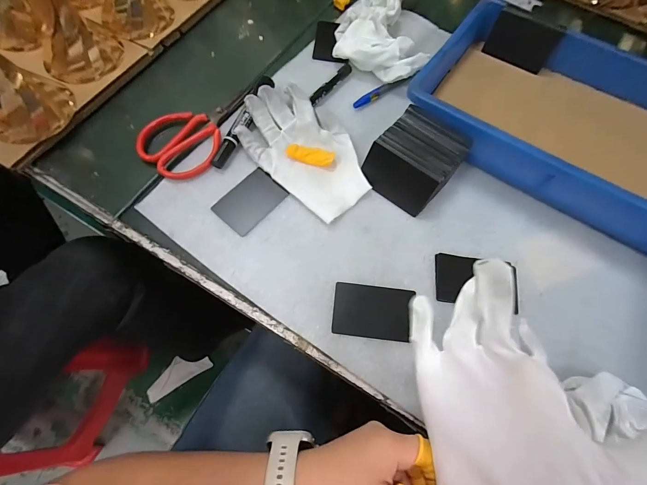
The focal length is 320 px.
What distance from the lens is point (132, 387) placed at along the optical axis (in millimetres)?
947

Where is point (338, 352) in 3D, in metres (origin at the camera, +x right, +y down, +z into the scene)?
(0.014, 0.108, 0.315)

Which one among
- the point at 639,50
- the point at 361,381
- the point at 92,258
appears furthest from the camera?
the point at 639,50

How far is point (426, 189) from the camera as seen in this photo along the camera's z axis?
34.9cm

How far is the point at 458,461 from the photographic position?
0.717 ft

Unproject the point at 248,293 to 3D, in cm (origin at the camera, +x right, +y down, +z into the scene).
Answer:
(-7.7, 5.3, 33.2)

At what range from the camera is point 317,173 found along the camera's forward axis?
383 mm

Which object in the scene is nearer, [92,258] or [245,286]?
[245,286]

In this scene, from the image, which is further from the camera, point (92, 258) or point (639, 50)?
point (639, 50)

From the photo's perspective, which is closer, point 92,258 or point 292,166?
point 292,166

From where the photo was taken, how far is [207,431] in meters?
0.421

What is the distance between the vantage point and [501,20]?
43.5 centimetres

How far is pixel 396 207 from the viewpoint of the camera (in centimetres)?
37.8

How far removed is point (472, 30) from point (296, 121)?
278 millimetres

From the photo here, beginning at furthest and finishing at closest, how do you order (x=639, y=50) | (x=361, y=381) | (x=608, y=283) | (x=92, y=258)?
(x=639, y=50) > (x=92, y=258) > (x=608, y=283) > (x=361, y=381)

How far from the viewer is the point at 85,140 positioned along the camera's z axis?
39.9 cm

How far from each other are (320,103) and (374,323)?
0.940 ft

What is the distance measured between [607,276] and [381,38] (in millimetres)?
401

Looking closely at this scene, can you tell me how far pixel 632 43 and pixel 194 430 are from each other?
890 millimetres

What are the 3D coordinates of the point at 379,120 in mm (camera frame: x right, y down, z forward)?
(73, -161, 425)

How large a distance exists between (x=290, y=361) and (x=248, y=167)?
276mm

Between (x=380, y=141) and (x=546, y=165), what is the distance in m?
0.173

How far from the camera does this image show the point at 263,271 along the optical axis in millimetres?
344
